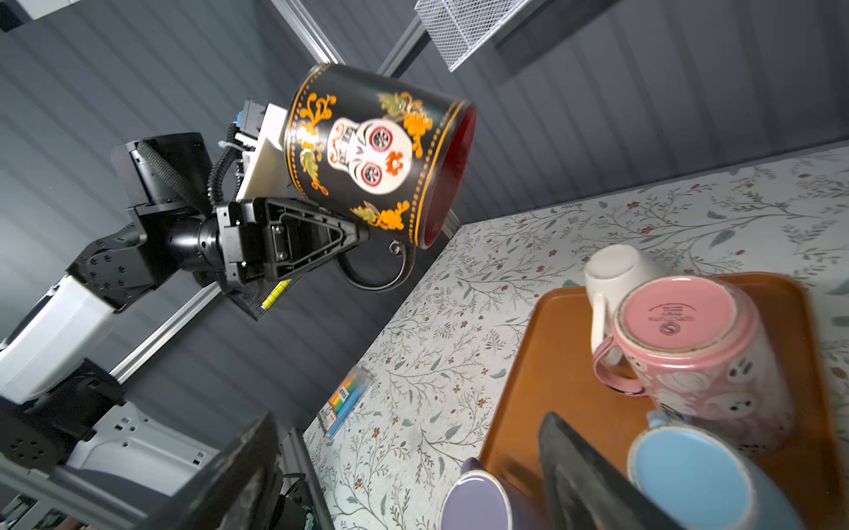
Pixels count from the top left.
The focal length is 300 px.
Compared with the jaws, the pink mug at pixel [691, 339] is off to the right.
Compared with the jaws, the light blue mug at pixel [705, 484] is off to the right.
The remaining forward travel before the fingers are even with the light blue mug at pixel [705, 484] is 3.3 cm.
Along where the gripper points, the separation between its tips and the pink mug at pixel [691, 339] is 9.9 cm.
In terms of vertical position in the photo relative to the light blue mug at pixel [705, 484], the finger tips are further up.
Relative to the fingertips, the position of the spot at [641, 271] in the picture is higher.
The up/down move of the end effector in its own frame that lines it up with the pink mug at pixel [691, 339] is 5.4 cm down.
